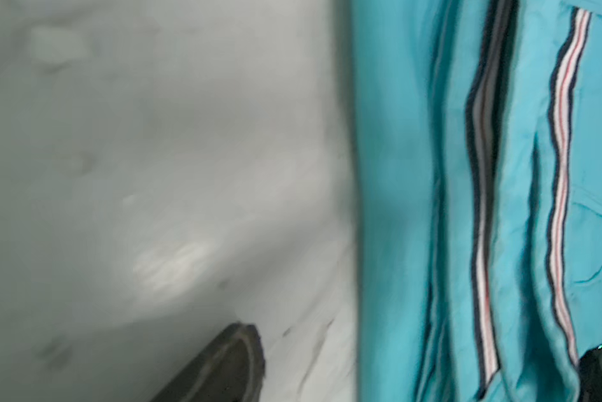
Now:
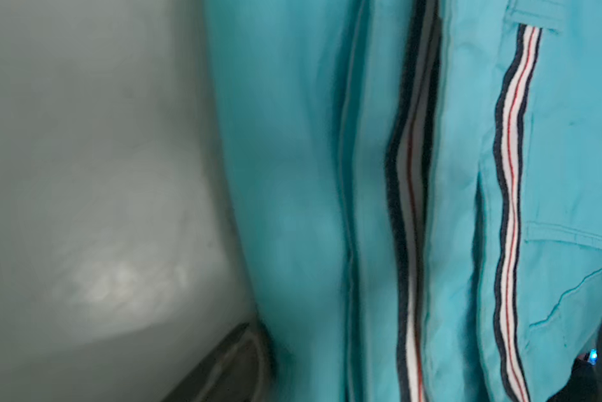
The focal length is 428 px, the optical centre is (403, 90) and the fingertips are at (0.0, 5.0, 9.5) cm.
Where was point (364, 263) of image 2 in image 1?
[449, 183]
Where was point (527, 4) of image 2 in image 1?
out of view
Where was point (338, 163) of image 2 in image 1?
[431, 104]
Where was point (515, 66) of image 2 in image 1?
[568, 44]
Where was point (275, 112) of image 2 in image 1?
[391, 59]
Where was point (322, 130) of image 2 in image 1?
[423, 77]
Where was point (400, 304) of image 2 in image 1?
[474, 225]
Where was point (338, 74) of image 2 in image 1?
[435, 33]
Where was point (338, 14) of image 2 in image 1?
out of view
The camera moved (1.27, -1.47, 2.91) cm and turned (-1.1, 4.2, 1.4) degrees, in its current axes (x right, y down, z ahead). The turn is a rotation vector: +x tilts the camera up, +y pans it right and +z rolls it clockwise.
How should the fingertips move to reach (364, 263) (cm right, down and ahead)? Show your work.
Match in image 1: (449, 183)
Lens distortion: small
With the camera's turn undone = (449, 183) rotated by (1.1, -4.2, -1.4) degrees = (419, 173)
Disparity in y = 173 - 263 = -90 px
Pixels from centre = 173 - 90 = 83 px
Depth = (focal length * move down - pixels from centre * move ahead) / disparity = (428 * (-1.47) - 83 * 2.91) / (-90) = (-629.16 - 241.53) / (-90) = -870.69 / (-90) = 9.7 cm
Right of the camera: about -0.9 cm
Down from the camera: about 3.6 cm
From the fingertips = (right, down, depth) - fingertips = (-0.9, 3.6, 9.7) - (0.0, 5.0, 9.5) = (-0.9, -1.4, 0.2) cm
Between the fingers? maybe
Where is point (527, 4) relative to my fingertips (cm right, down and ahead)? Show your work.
Match in image 1: out of view, so can't triangulate
Depth by eye: about 13.5 cm
Right of the camera = (x - centre x) * depth / focal length = (527 - 403) * 13.5 / 428 = 3.9 cm
Down from the camera = (y - centre y) * depth / focal length = (4 - 90) * 13.5 / 428 = -2.7 cm
From the fingertips = (right, down, depth) - fingertips = (3.9, -2.7, 13.5) - (0.0, 5.0, 9.5) = (3.9, -7.7, 4.0) cm
Between the fingers? no
